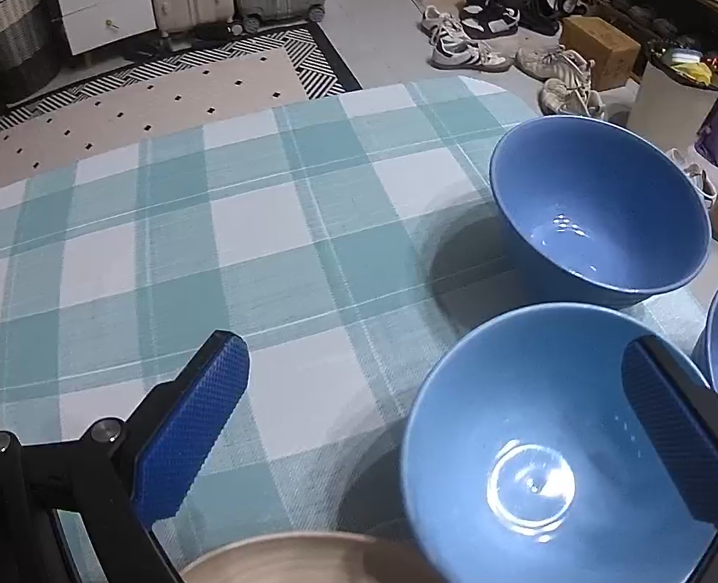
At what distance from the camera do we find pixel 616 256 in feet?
1.189

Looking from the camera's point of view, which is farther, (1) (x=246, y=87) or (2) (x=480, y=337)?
(1) (x=246, y=87)

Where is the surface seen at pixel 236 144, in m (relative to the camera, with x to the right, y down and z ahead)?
(-0.147, -0.163, 0.485)

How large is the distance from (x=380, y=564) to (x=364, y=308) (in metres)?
0.208

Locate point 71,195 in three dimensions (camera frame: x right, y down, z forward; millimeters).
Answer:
(-342, -90, 435)

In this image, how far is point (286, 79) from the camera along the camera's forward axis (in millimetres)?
1399

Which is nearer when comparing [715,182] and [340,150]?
[340,150]

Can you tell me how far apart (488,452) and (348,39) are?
1746 millimetres

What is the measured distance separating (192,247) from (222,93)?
1.191 m

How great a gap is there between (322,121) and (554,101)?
1.071 metres

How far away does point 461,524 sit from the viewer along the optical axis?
0.757 ft

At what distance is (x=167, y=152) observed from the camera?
479 mm

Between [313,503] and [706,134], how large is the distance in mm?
1692

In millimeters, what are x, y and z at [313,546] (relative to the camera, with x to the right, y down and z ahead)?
(-32, 154, 234)

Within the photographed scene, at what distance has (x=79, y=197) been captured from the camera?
1.418 feet

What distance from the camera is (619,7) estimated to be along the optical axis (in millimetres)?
1339

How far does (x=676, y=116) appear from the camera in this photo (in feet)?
3.317

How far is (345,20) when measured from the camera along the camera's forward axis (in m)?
1.705

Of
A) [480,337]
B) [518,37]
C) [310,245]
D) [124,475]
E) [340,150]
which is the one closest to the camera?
[124,475]

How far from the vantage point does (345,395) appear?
0.334 metres

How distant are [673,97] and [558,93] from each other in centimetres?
39.2

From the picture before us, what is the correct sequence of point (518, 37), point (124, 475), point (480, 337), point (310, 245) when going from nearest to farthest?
point (124, 475), point (480, 337), point (310, 245), point (518, 37)

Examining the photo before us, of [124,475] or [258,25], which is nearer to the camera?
[124,475]
